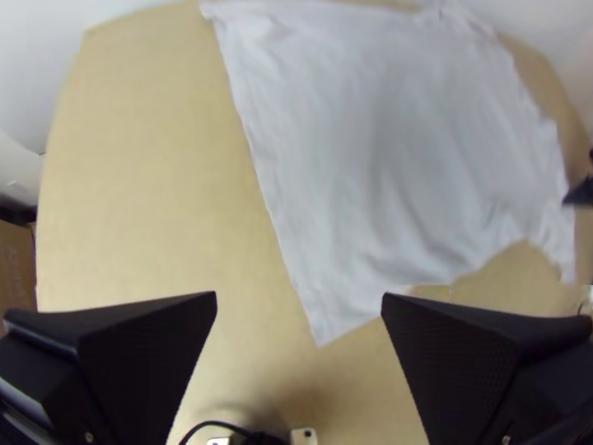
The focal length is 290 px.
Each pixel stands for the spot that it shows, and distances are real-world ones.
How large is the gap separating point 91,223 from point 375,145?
13.82 inches

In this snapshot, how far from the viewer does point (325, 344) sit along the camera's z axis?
268mm

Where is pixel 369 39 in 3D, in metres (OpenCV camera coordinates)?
(0.117, -0.297, 0.380)

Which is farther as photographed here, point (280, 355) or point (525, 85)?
point (525, 85)

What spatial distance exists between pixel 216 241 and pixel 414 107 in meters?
0.313

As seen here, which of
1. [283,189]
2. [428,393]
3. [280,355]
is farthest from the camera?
[283,189]

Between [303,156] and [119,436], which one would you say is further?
[303,156]

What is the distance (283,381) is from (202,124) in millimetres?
298

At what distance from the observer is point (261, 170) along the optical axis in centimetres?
30.2

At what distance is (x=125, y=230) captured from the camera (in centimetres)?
27.1

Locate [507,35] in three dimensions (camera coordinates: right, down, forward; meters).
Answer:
(0.581, -0.520, 0.488)

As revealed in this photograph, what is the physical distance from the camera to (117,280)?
258 millimetres

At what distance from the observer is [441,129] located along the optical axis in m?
0.349

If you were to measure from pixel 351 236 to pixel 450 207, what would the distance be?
0.470ft

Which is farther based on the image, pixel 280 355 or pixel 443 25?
pixel 443 25

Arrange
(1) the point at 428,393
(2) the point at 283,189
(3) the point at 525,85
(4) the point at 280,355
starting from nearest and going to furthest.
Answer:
(1) the point at 428,393
(4) the point at 280,355
(2) the point at 283,189
(3) the point at 525,85

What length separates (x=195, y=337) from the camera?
87mm

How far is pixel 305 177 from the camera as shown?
306 millimetres

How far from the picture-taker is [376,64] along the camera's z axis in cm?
36.4

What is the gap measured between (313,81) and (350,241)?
0.698 feet

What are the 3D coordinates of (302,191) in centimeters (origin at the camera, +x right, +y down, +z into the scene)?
(0.7, -3.3, 30.2)

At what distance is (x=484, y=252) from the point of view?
1.032ft

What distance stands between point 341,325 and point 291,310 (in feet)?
0.175
